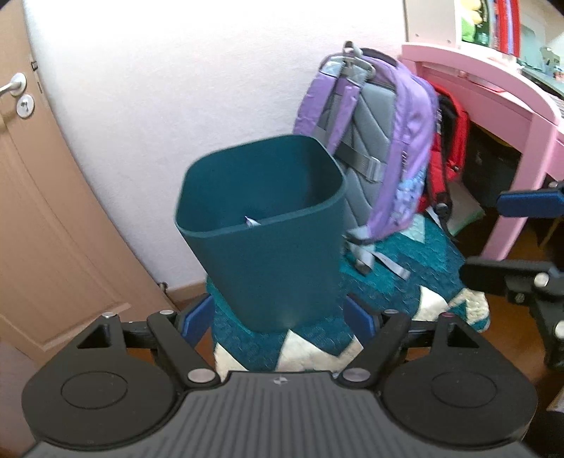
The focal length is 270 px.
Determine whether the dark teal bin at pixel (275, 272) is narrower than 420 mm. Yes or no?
Yes.
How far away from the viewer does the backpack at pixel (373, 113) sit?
About 42.7 cm.
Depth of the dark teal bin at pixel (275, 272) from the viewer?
About 35.0 cm.
